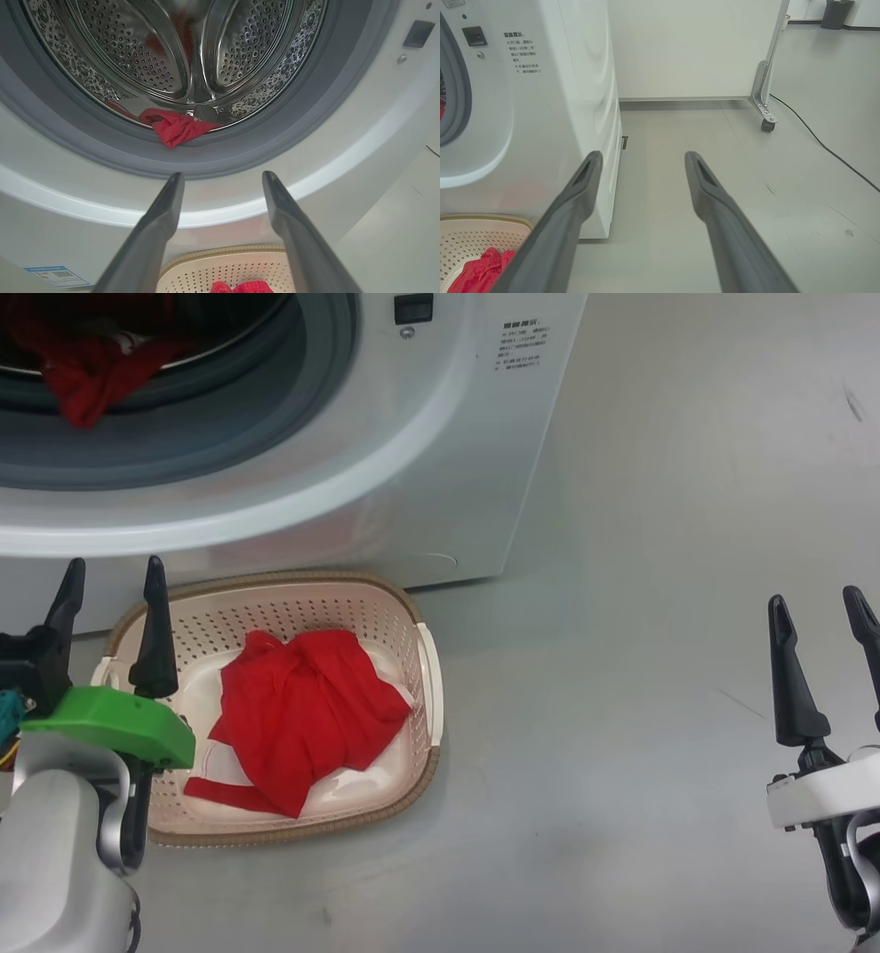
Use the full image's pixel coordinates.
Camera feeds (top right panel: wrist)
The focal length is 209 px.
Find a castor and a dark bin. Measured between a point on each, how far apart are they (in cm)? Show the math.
Castor: pixel (766, 124), depth ≈ 80.7 cm
Dark bin: pixel (836, 14), depth ≈ 245.8 cm
Gap in the image plane ≈ 258.9 cm
Depth gap = 245.8 − 80.7 = 165.1 cm
Distance = √(gap in the image plane² + depth gap²) = √(258.9² + 165.1²) = 307.1 cm
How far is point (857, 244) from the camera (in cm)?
46.0
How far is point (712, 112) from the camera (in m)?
0.981
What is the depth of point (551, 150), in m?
0.319
